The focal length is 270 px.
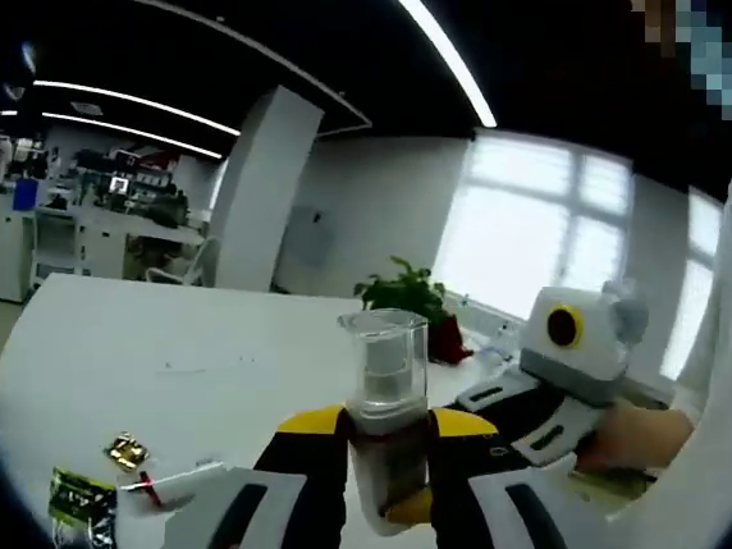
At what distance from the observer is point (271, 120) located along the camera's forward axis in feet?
8.173

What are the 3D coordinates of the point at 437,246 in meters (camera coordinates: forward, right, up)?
(2.625, 0.700, 0.283)

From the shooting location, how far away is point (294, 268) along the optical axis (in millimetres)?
3707

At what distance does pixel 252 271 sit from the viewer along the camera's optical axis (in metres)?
2.928

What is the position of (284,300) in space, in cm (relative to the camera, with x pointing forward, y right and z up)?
(126.4, -39.1, -12.0)

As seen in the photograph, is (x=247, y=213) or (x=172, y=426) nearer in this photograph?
(x=172, y=426)

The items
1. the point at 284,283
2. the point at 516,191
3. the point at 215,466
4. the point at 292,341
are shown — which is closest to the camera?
the point at 215,466

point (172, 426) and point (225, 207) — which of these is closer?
point (172, 426)

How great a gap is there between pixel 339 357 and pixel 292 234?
3.255 meters

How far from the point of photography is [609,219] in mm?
1657

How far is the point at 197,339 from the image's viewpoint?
62.0 cm

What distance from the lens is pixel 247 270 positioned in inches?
113.09

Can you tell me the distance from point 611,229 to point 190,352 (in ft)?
9.413

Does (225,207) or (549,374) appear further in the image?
(225,207)

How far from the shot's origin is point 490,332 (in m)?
2.192

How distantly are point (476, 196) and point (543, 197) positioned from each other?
2.206 feet

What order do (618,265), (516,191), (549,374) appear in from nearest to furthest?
(549,374) < (618,265) < (516,191)

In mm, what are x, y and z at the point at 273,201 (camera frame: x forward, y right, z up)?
(2867, -1048, 821)

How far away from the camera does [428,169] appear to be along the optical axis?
109.76 inches

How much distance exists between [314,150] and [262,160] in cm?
156.4

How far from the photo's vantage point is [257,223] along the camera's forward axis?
281.1cm

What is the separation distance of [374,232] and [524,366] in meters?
2.946

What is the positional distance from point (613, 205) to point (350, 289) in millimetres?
2962
